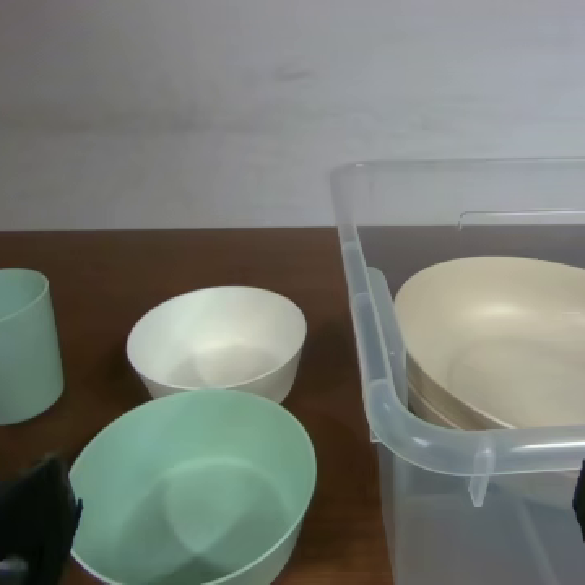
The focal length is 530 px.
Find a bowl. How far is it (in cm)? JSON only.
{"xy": [220, 338], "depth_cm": 40.4}
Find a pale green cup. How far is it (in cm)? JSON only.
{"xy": [10, 342], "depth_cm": 31.4}
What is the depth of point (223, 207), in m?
0.63
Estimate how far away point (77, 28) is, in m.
0.53
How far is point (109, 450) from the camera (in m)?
0.28
